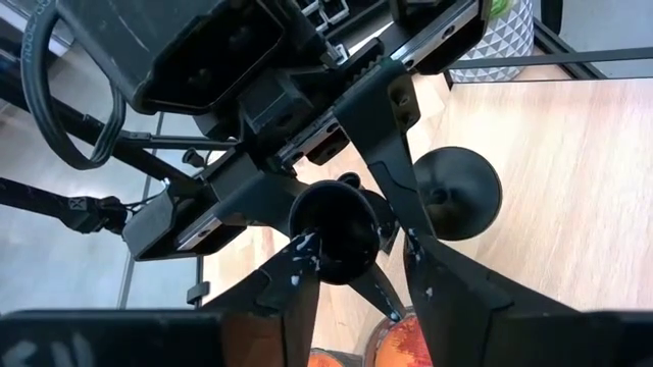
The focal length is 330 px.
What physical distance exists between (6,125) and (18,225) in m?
1.445

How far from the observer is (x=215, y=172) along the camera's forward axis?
0.447ft

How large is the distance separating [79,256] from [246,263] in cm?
287.8

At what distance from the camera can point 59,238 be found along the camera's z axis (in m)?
3.088

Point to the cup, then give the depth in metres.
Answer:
(332,229), 0.110 metres

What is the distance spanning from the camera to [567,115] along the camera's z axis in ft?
0.974

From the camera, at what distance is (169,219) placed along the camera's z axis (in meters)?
0.134

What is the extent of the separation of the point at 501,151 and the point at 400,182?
0.243 m

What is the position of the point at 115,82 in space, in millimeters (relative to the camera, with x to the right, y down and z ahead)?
(-59, -29, 90)

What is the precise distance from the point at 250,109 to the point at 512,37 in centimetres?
45.6

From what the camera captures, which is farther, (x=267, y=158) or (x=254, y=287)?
(x=267, y=158)

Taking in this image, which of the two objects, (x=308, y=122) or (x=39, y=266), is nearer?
(x=308, y=122)

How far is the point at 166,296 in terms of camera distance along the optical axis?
1942 mm

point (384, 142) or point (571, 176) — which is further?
point (571, 176)

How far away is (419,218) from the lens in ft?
0.395

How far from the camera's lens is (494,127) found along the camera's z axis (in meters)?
0.330

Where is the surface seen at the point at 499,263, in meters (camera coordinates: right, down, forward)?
(0.143, 0.064, 0.273)

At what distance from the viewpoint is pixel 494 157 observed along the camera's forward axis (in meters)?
0.316
